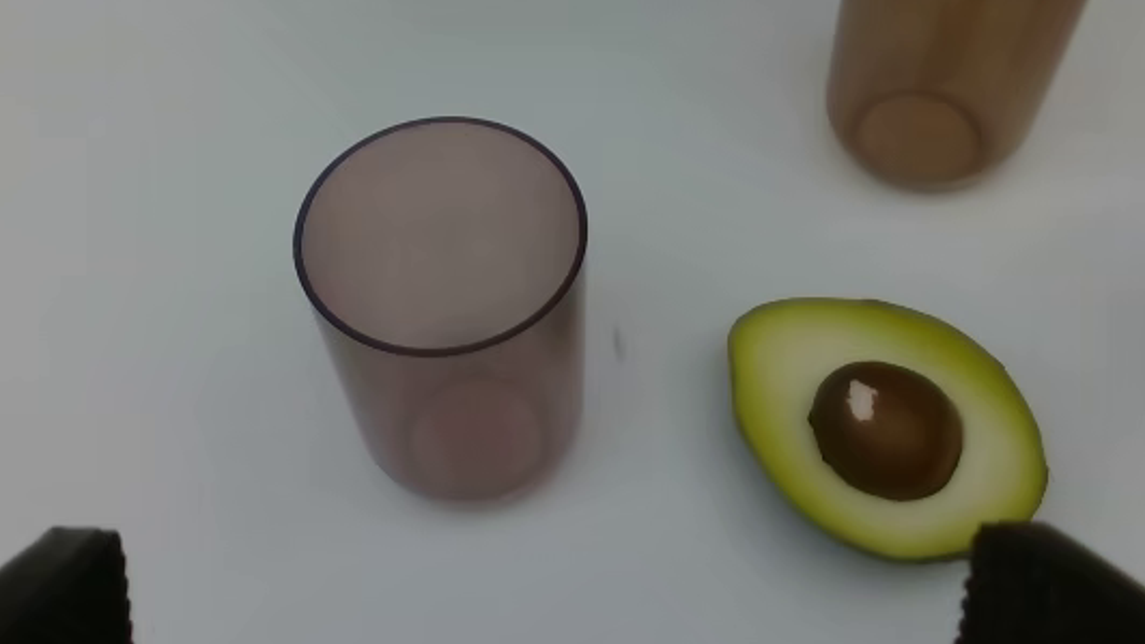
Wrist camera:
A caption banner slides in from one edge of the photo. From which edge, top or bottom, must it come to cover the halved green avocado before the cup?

bottom

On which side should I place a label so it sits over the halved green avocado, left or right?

right

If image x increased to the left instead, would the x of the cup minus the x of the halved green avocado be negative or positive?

positive

